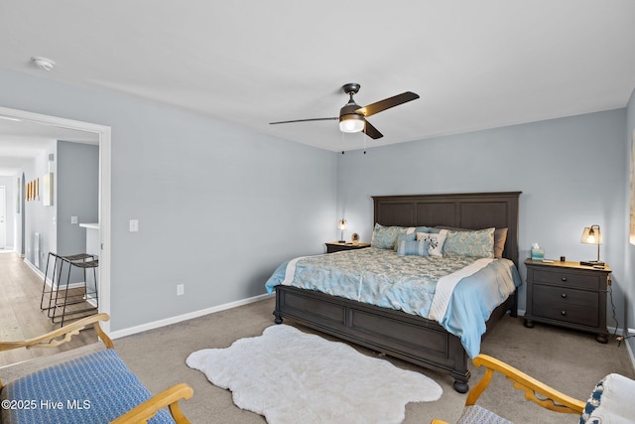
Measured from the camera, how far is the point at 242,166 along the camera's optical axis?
4.45m

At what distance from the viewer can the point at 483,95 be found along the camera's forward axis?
10.5 ft

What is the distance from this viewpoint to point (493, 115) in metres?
3.82

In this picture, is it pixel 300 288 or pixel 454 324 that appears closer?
pixel 454 324

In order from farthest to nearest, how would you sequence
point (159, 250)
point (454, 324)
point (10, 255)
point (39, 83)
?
1. point (10, 255)
2. point (159, 250)
3. point (39, 83)
4. point (454, 324)

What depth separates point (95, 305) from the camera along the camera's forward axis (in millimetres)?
4371

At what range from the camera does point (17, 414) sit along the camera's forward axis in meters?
1.24

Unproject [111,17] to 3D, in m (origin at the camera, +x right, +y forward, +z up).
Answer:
(-1.28, 1.94, 1.20)

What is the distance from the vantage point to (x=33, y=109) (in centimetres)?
275

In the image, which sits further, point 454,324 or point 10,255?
point 10,255

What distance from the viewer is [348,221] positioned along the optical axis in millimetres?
6031

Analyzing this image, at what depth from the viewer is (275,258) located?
4.95m

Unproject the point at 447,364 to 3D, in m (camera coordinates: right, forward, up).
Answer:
(1.01, 2.43, -1.19)

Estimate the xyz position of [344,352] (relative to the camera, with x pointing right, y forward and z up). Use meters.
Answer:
(0.25, 2.91, -1.30)

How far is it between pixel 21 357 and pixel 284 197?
3491mm

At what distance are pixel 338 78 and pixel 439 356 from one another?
2475 millimetres

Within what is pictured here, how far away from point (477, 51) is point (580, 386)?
2667 mm

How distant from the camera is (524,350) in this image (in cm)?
305

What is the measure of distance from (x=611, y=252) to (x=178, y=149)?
515 cm

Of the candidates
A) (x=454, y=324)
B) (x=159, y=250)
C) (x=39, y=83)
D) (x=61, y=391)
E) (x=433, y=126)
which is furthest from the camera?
(x=433, y=126)

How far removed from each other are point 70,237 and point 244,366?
176 inches

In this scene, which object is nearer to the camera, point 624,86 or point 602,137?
point 624,86

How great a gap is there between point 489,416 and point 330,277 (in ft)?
6.50
